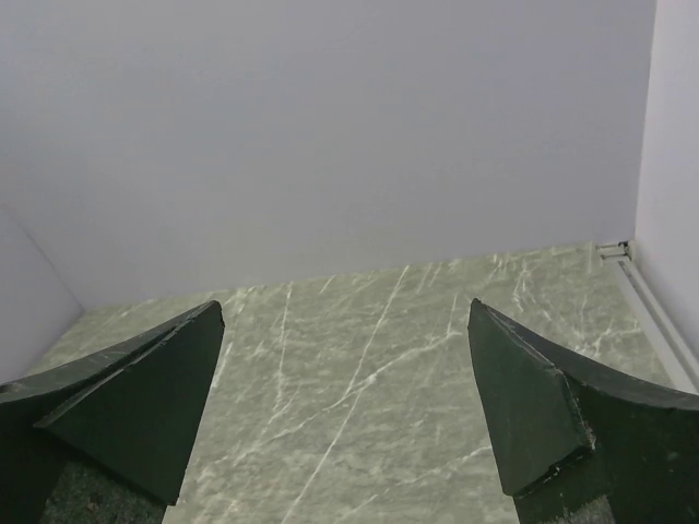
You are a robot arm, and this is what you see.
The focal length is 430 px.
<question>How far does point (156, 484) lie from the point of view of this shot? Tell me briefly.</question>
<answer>Point (156, 484) lies at roughly 0.102 m from the camera.</answer>
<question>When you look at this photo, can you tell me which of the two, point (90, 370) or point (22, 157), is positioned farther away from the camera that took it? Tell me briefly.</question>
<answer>Of point (90, 370) and point (22, 157), the camera is farther from point (22, 157).</answer>
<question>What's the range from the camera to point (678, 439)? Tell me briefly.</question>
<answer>From the viewpoint of this photo, point (678, 439) is 0.050 m away.</answer>
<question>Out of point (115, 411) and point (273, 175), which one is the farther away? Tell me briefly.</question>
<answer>Of point (115, 411) and point (273, 175), the camera is farther from point (273, 175).</answer>
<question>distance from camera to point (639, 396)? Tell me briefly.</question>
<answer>In camera coordinates, point (639, 396) has a depth of 0.069 m.</answer>
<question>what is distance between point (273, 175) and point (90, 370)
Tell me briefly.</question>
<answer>The straight-line distance between point (273, 175) and point (90, 370) is 0.714 m.</answer>
